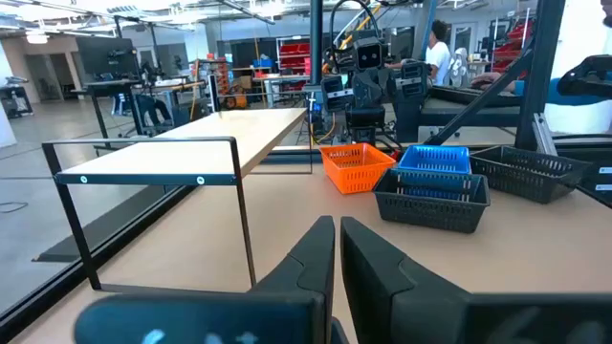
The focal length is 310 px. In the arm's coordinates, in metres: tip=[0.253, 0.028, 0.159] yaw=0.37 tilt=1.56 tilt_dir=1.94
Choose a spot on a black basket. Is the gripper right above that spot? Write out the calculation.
Black basket: pixel (417, 206)
Going straight down, the gripper lands: below the picture
Gap right in the picture ≈ 0.149 m
Gap up in the picture ≈ 0.341 m
Picture right, in the arm's axes = (cos(yaw), sin(yaw)) = (cos(0.37), sin(0.37)) = (0.932, 0.362)
Picture up, in the arm's axes = (-sin(yaw), cos(yaw)) = (-0.362, 0.932)
Move = gap right × picture right + gap up × picture up = 0.149 × (0.932, 0.362) + 0.341 × (-0.362, 0.932) = (0.015, 0.372) m
Goal = tip + move = (0.253, 0.028) + (0.015, 0.372) = (0.268, 0.400) m
Distance to move = √(0.015² + 0.372²) = 0.372 m
Lined up (within 0.02 m)? 0.372 ≥ 0.02, so no
